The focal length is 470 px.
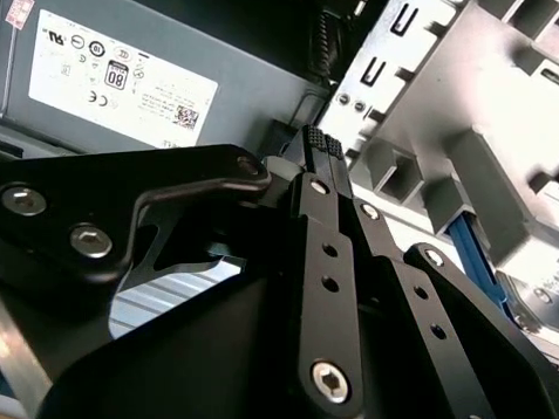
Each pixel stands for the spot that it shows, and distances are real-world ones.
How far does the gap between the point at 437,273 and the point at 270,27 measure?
6.46 inches

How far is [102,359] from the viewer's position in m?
0.062

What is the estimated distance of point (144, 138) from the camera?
217mm

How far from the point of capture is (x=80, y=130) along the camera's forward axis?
21.6 centimetres

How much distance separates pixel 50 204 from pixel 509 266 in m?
0.260

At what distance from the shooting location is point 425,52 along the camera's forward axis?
338 millimetres

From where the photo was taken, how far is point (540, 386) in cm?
8.5

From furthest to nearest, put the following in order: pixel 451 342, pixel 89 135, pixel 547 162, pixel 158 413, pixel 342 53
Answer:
pixel 547 162, pixel 342 53, pixel 89 135, pixel 451 342, pixel 158 413

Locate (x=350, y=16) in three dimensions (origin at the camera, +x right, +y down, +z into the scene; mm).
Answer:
(47, -128, 300)

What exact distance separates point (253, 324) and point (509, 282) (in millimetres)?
288

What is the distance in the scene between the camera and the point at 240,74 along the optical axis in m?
0.196

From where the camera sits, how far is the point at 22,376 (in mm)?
67

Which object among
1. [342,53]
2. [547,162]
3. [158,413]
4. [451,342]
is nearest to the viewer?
[158,413]

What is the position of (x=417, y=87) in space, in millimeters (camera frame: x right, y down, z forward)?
(107, -95, 353)

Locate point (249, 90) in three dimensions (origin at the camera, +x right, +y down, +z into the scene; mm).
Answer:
(-13, -52, 200)

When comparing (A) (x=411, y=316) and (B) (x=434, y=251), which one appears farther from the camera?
(B) (x=434, y=251)

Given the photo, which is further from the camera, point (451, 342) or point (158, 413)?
point (451, 342)

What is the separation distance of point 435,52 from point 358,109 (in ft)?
0.614

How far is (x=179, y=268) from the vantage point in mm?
106

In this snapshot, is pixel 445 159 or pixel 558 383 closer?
pixel 558 383

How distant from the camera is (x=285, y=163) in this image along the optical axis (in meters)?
0.138

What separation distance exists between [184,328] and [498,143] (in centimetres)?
36.7

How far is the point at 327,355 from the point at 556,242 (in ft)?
0.829
